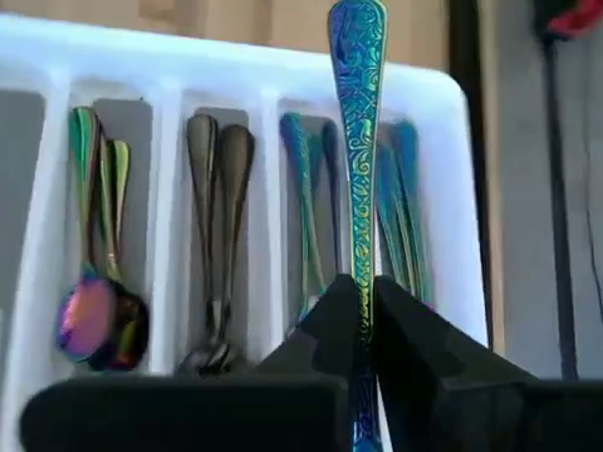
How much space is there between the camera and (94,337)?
0.707 feet

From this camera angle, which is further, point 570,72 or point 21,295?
point 570,72

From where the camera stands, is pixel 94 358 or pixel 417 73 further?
pixel 417 73

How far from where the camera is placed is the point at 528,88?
158.5cm

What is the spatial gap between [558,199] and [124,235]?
5.548 feet

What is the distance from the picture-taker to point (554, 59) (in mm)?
1640

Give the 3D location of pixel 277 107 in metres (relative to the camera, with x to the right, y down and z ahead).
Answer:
(-0.016, -0.081, 0.279)

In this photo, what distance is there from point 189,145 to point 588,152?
1.840 m

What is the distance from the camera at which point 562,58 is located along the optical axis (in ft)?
5.412

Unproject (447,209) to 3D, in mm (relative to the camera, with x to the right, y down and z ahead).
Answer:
(101, -12, 276)

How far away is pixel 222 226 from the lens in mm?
256

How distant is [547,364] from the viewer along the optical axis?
1.398 metres

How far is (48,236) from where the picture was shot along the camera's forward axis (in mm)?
246

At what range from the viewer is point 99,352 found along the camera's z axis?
216 mm

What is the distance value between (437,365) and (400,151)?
0.791ft

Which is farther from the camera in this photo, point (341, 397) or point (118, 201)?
point (118, 201)

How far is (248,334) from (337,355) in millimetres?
194
